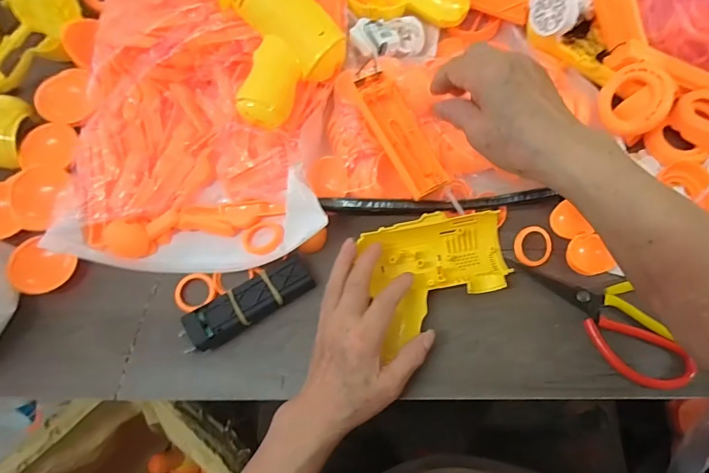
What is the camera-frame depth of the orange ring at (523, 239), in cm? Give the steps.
Opposite edges: (532, 225), (532, 267)
Real size across the view ≈ 3.7 cm
Apparent size = 267 - 225 = 42 px
Focal length ≈ 430 px
Depth = focal length * real size / apparent size = 430 * 3.7 / 42 = 37.9 cm
